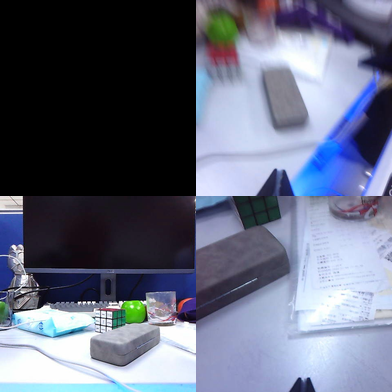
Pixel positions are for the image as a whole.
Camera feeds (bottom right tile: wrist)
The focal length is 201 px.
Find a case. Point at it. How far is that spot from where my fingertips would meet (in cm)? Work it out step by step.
Where the fingertips would meet: pixel (303, 380), depth ≈ 9.6 cm
Case: pixel (226, 271), depth ≈ 19.9 cm
Ahead = object depth - fingertip depth = 19.9 - 9.6 = 10.3 cm
Right of the fingertips ≈ -8.5 cm
Down from the fingertips ≈ -6.6 cm
Distance = √(ahead² + right² + down²) = √(10.3² + (-8.5)² + (-6.6)²) = 14.9 cm
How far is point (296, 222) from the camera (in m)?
0.296
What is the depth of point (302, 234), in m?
0.276
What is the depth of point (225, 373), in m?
0.173
